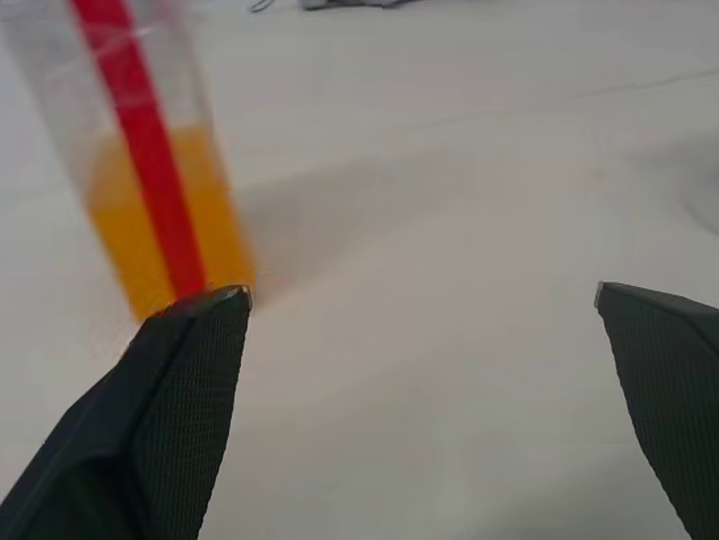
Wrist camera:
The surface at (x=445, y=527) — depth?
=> The estimated depth of the surface at (x=445, y=527) from the camera is 12.9 centimetres.
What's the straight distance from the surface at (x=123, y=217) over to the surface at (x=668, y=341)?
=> The Euclidean distance from the surface at (x=123, y=217) to the surface at (x=668, y=341) measures 14.5 centimetres.
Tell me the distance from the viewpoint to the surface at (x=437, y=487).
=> The depth of the surface at (x=437, y=487) is 13.7 centimetres.
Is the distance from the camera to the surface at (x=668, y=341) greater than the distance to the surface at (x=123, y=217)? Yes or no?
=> no
